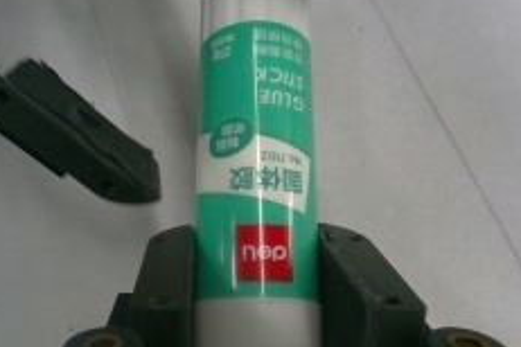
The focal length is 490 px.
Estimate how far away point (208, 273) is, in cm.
7.9
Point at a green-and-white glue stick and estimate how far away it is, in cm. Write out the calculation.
Location: (258, 239)
Edge pixels: (197, 208), (316, 208)
Size in pixels = 316 - 197 = 119 px
Real size: about 2.0 cm
Depth = focal length * real size / size in pixels = 490 * 2.0 / 119 = 8.2 cm
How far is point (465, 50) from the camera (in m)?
0.153
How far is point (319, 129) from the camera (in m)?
0.153
